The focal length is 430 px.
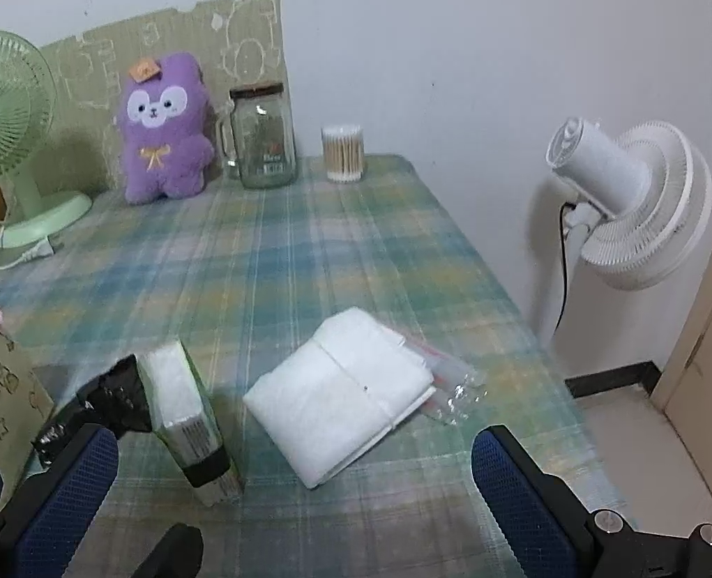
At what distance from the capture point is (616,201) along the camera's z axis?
553mm

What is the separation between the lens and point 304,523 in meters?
0.18

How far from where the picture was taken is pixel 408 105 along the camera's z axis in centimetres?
63.6

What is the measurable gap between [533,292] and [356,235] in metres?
0.59

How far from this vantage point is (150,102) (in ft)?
1.66

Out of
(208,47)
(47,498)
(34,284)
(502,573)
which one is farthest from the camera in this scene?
(208,47)

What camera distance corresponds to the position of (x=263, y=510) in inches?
7.48

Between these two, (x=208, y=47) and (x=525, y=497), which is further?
(x=208, y=47)

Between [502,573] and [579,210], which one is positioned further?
[579,210]

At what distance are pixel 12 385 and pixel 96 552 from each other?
0.375 ft

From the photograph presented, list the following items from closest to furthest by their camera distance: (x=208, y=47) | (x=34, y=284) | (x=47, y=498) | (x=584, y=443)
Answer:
1. (x=47, y=498)
2. (x=584, y=443)
3. (x=34, y=284)
4. (x=208, y=47)

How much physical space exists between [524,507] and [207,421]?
12.6 cm

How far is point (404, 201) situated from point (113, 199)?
0.45 m

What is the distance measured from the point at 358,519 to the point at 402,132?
60.0cm

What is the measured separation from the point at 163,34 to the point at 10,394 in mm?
562

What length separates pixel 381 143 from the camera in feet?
2.19

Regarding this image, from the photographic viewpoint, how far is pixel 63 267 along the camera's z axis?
40.8 cm

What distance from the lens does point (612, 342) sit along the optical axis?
1031mm

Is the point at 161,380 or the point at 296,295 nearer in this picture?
the point at 161,380

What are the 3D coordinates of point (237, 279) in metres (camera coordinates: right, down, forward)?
(-0.104, -0.009, 0.369)

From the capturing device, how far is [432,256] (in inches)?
15.48

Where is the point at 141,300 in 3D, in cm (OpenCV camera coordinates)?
(-18.9, 1.0, 34.7)

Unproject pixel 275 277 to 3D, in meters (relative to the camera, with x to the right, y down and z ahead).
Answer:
(-0.070, -0.010, 0.369)
